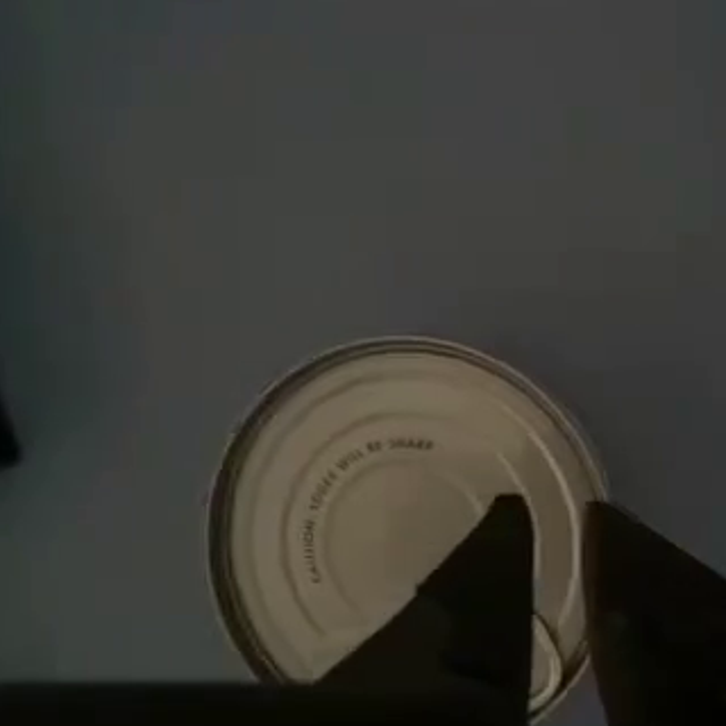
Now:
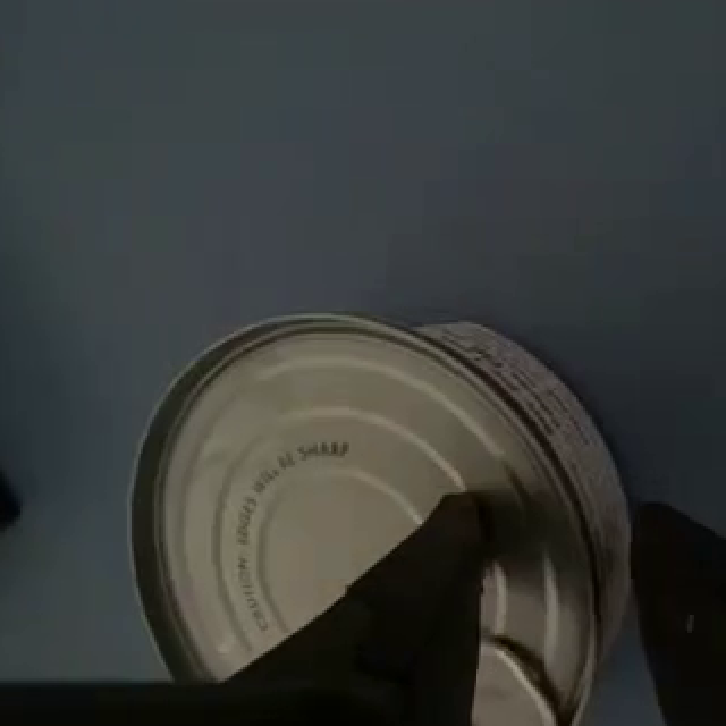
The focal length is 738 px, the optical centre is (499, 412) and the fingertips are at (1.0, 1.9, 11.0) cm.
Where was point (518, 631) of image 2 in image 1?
[545, 606]
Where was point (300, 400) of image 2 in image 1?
[377, 404]
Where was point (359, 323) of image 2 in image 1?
[445, 345]
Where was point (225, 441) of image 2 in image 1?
[304, 435]
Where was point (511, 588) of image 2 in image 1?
[546, 574]
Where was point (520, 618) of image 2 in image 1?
[549, 597]
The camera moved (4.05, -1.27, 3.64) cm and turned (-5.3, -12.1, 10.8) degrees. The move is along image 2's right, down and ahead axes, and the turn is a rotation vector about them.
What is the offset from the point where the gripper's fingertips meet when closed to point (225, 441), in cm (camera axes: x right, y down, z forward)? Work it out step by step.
Match in image 1: (304, 435)
Lens distortion: small
With the camera's turn undone = (304, 435) rotated by (5.3, 12.1, -10.8) degrees = (465, 388)
Shift in x = 465 − 225 = 240 px
Pixels from centre = 465 − 499 = -34 px
Depth = (focal length × move right − pixels from centre × move ahead) / shift = (738 × 4.05 − (-34) × 3.64) / 240 = (2988.9 − (-123.76)) / 240 = 3112.66 / 240 = 13.0 cm
Right of the camera = (x − centre x) × depth / focal length = (225 − 499) × 13.0 / 738 = -4.8 cm
Down from the camera = (y − centre y) × depth / focal length = (441 − 412) × 13.0 / 738 = 0.5 cm
From the fingertips = (right, down, depth) − fingertips = (-4.8, 0.5, 13.0) − (1.0, 1.9, 11.0) = (-5.8, -1.4, 2.0) cm
Between the fingers? no
